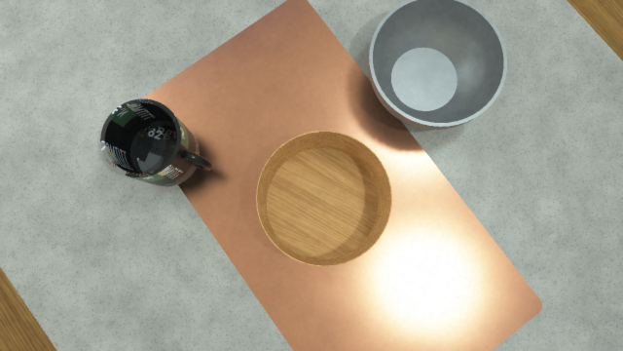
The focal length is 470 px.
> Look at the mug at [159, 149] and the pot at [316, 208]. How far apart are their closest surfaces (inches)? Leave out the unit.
2.5
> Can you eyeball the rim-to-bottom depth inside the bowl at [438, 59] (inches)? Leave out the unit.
2.7
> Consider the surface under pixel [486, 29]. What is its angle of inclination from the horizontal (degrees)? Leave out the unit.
84
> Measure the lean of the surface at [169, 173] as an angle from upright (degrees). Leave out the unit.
1
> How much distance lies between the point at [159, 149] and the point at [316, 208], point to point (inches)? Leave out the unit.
8.8
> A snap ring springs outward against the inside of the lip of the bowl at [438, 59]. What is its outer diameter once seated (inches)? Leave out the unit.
6.3
